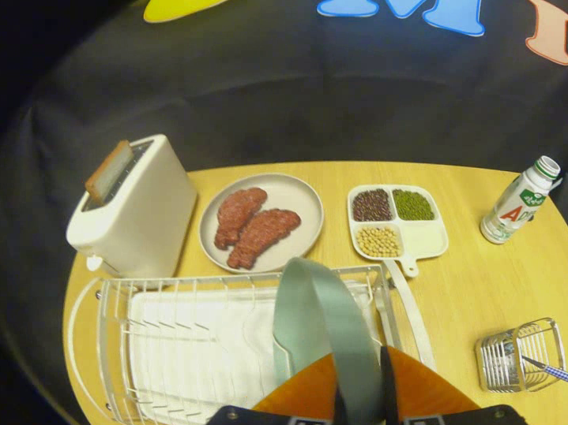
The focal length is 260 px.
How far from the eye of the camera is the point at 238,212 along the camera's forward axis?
43.3 centimetres

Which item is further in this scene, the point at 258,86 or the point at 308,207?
the point at 258,86

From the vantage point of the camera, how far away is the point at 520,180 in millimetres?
253

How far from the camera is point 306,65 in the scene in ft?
1.435

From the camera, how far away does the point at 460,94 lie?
0.431 m

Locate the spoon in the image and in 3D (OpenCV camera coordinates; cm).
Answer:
[562, 376], at (27.8, 19.6, 8.8)

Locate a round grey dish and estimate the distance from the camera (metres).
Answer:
[298,203], 0.441 metres

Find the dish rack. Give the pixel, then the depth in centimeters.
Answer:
(171,349), 29.3 centimeters

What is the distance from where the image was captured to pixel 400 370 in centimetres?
8.8

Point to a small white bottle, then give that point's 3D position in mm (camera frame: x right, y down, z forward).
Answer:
(519, 202), at (329, -33, 259)

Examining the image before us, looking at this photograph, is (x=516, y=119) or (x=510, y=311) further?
(x=516, y=119)

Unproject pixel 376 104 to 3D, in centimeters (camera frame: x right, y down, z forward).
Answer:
(17.6, -27.8, 49.5)

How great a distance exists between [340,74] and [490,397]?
68.2 cm

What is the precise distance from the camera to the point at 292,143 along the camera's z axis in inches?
23.25

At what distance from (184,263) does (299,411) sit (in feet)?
1.245

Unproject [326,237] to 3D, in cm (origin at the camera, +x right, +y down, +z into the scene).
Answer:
(6.6, 4.5, 39.8)

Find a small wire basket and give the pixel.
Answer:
[519,354]

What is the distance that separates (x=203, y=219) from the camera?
1.419 feet

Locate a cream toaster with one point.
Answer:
(132, 207)

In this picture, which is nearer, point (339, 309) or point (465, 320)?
point (339, 309)

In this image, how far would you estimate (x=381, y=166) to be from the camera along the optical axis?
1.675ft

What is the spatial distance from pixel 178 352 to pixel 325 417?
0.312 m

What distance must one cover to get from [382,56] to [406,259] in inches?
17.71
